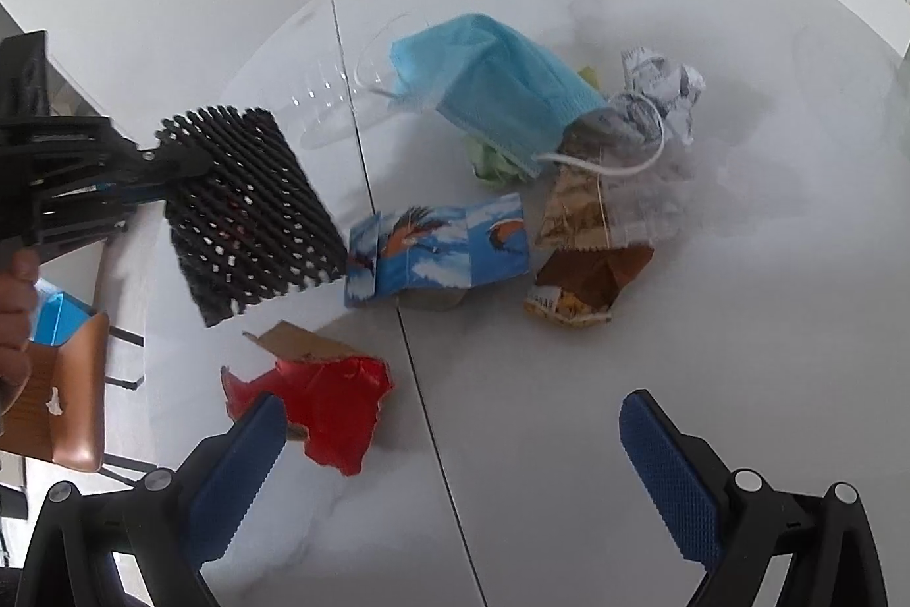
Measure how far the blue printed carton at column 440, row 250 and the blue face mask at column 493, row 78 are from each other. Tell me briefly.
They're about 10.2 cm apart.

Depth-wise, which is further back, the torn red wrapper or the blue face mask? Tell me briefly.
the blue face mask

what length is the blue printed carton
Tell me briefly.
Somewhere around 9.6 cm.

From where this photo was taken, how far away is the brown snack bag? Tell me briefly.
The brown snack bag sits about 18.9 cm away.

